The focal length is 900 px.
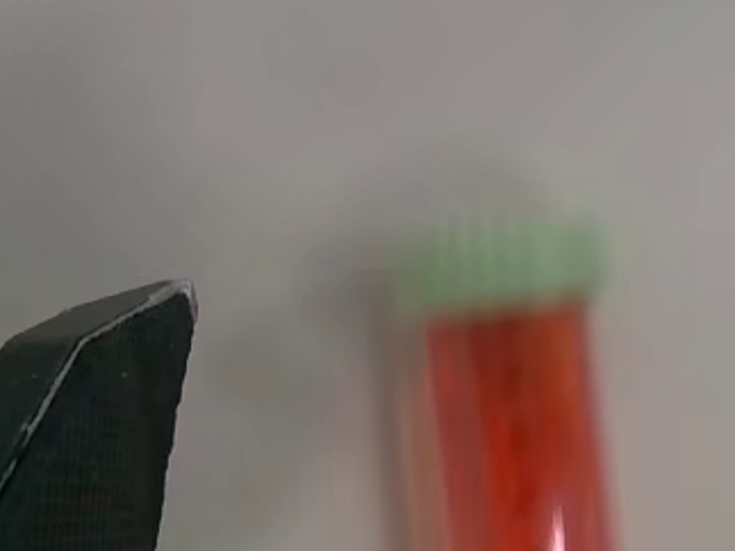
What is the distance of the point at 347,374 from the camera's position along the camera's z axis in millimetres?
149

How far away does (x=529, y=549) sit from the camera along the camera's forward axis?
0.13 meters

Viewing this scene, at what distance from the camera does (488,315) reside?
13.4cm

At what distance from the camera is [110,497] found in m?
0.08

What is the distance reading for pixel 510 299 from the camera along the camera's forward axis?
0.440 feet

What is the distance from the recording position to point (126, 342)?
0.269ft

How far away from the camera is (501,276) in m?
0.14
